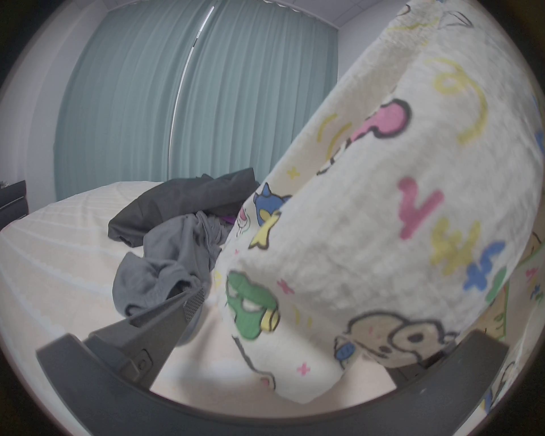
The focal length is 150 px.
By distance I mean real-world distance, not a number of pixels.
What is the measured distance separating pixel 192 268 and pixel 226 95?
1.54 m

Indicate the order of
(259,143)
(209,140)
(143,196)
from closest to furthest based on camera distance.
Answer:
1. (143,196)
2. (209,140)
3. (259,143)

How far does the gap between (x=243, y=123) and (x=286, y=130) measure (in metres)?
0.44

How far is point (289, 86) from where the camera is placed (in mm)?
1208

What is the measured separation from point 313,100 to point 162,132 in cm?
157.2

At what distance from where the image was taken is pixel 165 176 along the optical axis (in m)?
1.12

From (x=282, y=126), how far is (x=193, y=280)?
1.59 metres

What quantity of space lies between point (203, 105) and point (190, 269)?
1.50 metres

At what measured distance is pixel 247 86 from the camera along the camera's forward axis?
1.09 m

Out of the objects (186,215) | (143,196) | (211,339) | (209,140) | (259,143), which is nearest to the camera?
(211,339)

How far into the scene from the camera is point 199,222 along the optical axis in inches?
7.86

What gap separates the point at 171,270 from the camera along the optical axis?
111 millimetres

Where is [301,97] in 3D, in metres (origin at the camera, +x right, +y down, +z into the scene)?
(0.315, -1.286, 1.289)

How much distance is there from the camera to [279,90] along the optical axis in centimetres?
119.8

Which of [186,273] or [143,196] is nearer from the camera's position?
[186,273]

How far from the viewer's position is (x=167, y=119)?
977 millimetres

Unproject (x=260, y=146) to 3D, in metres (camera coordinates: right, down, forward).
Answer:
(-0.115, -0.698, 1.348)

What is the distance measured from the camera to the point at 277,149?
1.42 meters

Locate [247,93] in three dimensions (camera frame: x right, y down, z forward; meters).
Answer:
(-0.229, -1.176, 1.125)

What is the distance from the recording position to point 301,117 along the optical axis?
54.18 inches

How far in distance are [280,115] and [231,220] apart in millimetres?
1441

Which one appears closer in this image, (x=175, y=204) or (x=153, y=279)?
(x=153, y=279)
